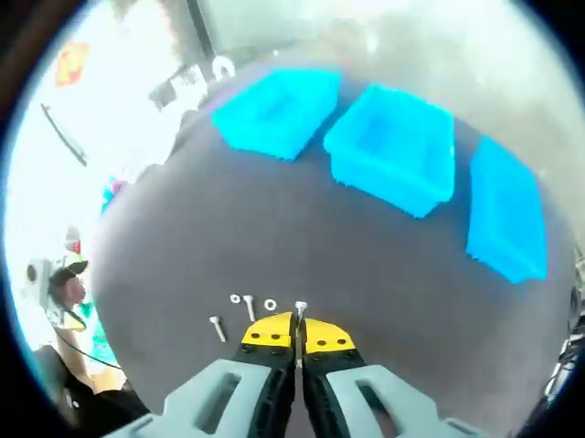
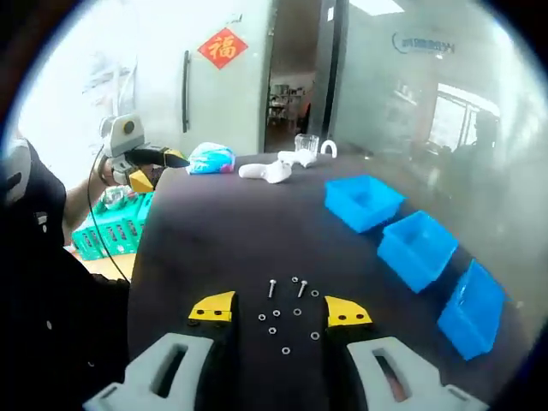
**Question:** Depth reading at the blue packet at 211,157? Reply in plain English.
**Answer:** It's 458 mm away.

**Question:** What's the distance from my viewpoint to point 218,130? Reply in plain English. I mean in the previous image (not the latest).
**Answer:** The camera is 278 mm from point 218,130.

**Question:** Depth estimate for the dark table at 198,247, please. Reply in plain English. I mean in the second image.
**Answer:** Approximately 257 mm.

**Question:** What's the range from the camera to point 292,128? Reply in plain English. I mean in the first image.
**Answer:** I'd say 185 mm.

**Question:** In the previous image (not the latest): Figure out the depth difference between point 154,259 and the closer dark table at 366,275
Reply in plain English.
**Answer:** Around 29 mm, I think.

